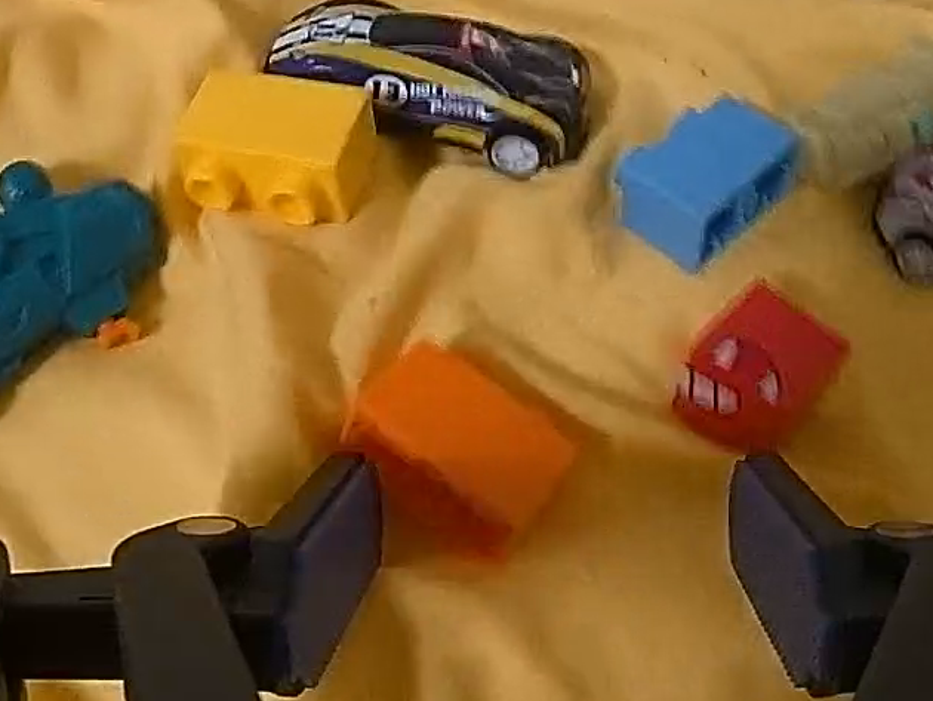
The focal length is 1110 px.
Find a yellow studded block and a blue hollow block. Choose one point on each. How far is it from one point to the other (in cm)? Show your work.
Yellow studded block: at (274, 147), depth ~ 18.3 cm
Blue hollow block: at (704, 181), depth ~ 20.3 cm
Offset across the image ~ 7.5 cm
Depth offset = 20.3 - 18.3 = 2.0 cm
Distance = sqrt(offset across the image**2 + depth offset**2) = sqrt(7.5**2 + 2.0**2) = 7.8 cm
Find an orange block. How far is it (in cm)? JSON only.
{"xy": [462, 446], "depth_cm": 15.8}
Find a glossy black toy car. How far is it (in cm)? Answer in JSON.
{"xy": [445, 80], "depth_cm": 20.5}
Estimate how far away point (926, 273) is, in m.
0.21
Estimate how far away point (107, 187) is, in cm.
17.9
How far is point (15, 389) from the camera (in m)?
0.17
